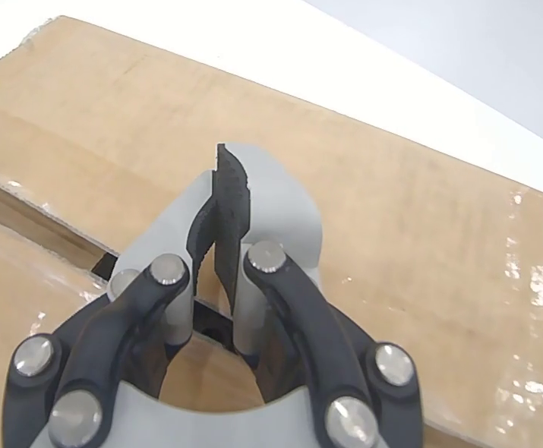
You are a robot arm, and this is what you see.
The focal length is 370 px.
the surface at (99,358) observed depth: 6.5 centimeters.
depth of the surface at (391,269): 16.3 centimeters.
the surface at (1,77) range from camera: 17.2 centimeters.
